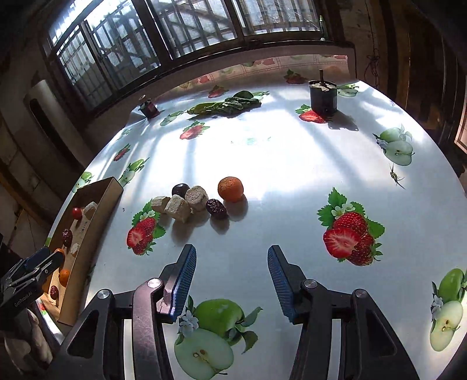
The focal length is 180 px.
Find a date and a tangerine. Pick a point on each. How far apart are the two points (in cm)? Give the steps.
Date: at (216, 206), depth ≈ 20.4 cm
Tangerine: at (231, 188), depth ≈ 20.7 cm
Offset across the image ≈ 2.7 cm
Depth offset = 20.7 − 20.4 = 0.3 cm
Straight-line distance = √(offset across the image² + depth offset²) = √(2.7² + 0.3²) = 2.7 cm
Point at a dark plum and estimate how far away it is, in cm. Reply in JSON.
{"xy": [180, 189], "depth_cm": 23.8}
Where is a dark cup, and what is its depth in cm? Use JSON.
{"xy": [322, 98], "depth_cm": 26.9}
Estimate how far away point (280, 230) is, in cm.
18.1
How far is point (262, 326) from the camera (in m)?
0.13
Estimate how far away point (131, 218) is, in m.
0.26
